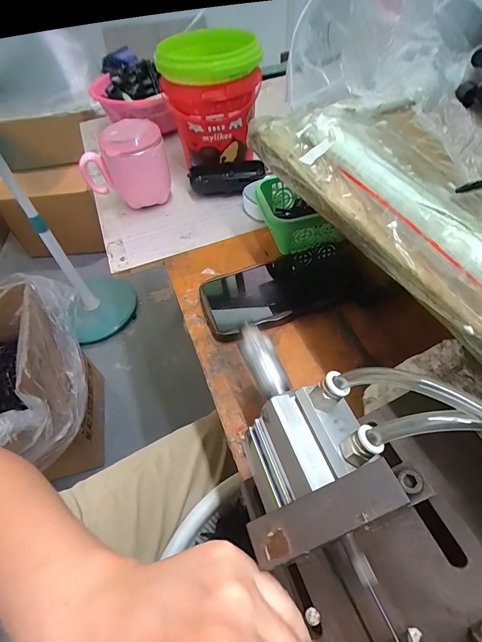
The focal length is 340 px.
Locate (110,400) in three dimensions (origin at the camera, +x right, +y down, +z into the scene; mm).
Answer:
(-453, 276, 1180)

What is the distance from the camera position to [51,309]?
797 mm

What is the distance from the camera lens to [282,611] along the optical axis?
0.149m

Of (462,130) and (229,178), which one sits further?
(229,178)

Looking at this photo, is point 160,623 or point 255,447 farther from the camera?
point 255,447

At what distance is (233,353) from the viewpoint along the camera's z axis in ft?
1.059

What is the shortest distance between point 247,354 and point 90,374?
0.929 metres

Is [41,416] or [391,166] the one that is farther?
[41,416]

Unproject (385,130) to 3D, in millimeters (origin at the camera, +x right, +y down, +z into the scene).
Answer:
(115, -152, 270)

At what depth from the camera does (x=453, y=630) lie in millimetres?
165

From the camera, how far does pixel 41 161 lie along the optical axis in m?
1.321

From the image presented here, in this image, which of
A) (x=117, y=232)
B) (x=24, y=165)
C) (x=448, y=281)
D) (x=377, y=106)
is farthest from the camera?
(x=24, y=165)

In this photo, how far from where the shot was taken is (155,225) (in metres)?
0.460

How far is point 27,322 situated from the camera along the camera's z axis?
0.765 meters

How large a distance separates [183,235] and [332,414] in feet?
1.071

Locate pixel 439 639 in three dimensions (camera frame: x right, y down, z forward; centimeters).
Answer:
(9.6, 15.5, 16.5)

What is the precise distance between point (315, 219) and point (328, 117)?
0.101m

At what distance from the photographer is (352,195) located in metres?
0.227

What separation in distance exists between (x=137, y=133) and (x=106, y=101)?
19.8 centimetres

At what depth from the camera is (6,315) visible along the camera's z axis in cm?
86.3

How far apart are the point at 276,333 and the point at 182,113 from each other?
1.083ft

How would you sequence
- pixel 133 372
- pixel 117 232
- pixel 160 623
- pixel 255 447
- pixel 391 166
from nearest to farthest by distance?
pixel 160 623, pixel 255 447, pixel 391 166, pixel 117 232, pixel 133 372

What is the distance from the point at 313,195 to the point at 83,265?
1459 mm
